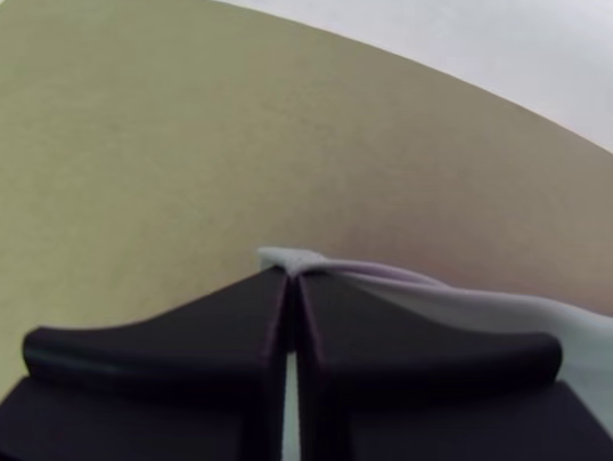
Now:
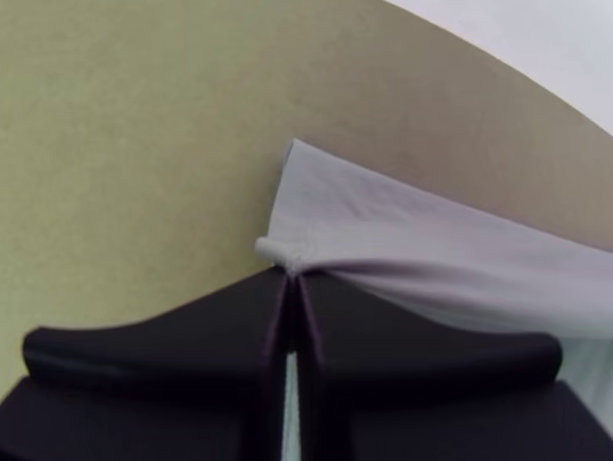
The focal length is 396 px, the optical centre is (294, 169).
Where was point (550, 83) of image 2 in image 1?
[513, 96]
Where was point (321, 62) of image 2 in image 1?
[296, 85]
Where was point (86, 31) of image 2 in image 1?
[96, 66]
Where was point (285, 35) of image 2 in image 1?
[264, 67]
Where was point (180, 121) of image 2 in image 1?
[179, 130]
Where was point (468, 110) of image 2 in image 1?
[433, 118]
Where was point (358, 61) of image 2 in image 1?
[328, 84]
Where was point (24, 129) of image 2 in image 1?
[45, 137]
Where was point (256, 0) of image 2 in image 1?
[238, 42]
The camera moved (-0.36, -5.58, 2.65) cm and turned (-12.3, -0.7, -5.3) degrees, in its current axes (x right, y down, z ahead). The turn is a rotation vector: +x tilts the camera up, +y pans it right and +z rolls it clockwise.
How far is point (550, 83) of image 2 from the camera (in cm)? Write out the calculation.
Same point in image 1: (513, 96)
Lens distortion: too large to triangulate
Depth ≈ 36.3 cm
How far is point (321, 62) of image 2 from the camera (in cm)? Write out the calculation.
Same point in image 1: (296, 85)
Lens distortion: small
With the camera's turn undone = (296, 85) rotated by (12.3, 0.7, 5.3) degrees = (314, -9)
Disparity in y = -9 - 62 = -71 px
Pixels from centre = -9 - 169 = -178 px
Depth = (focal length · move down - pixels from centre · move ahead) / disparity = (396 · (-5.58) - (-178) · 2.65) / (-71) = (-2209.68 - (-471.7)) / (-71) = -1737.98 / (-71) = 24.5 cm
